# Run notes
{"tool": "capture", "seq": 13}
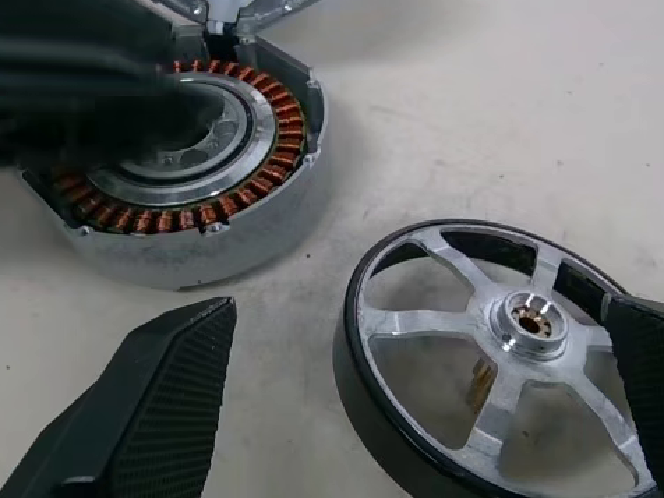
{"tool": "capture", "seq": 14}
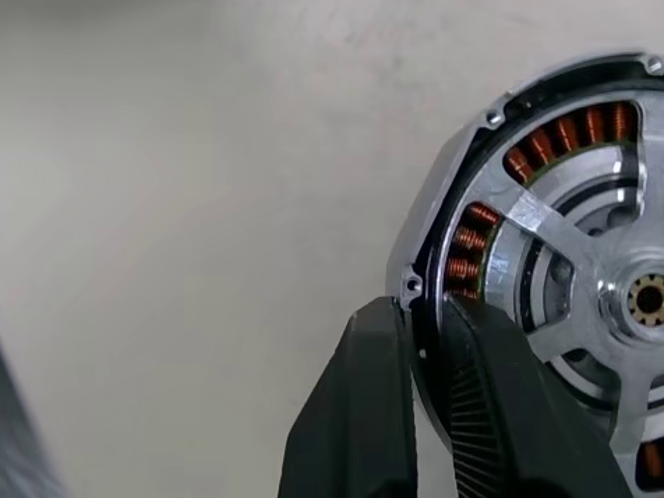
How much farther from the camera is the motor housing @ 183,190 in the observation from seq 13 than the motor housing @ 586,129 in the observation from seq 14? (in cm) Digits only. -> 5.9
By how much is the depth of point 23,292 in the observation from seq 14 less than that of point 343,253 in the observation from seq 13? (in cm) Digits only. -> 2.7
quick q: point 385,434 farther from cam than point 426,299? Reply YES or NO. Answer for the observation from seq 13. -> NO.
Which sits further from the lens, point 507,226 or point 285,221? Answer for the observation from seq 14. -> point 285,221
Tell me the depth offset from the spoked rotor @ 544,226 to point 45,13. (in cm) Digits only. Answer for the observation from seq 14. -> 6.3
